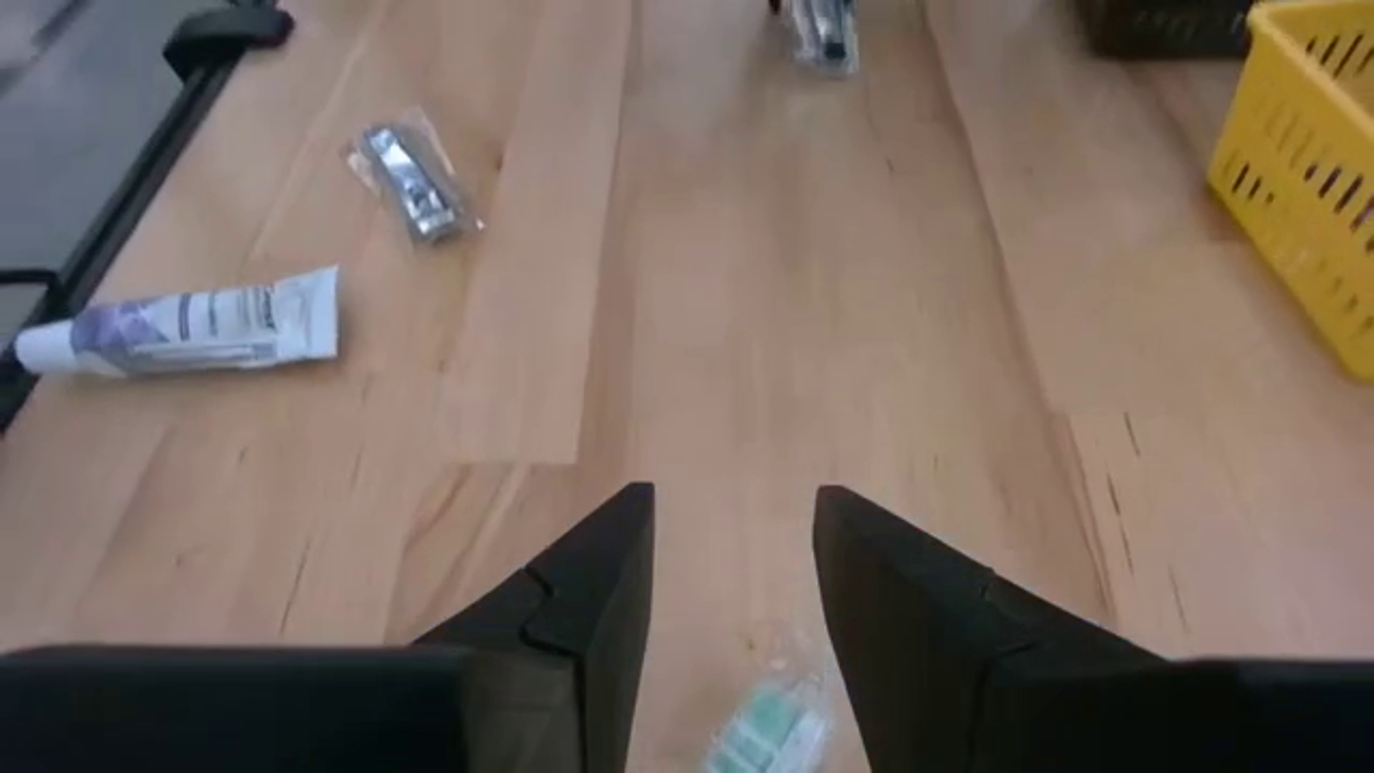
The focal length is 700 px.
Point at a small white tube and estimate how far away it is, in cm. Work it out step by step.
Position in the image: (265, 325)
Edges: (173, 295), (185, 371)
Apparent size = √((185 - 173)² + (371 - 295)²) = 77 px
True size ≈ 2.5 cm
Depth = focal length · true size / apparent size = 700 · 2.5 / 77 = 22.7 cm
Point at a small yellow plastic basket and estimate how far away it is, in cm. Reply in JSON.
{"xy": [1291, 174], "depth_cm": 20.2}
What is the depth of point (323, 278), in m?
0.237
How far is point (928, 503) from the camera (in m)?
0.191
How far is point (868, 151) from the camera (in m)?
0.271
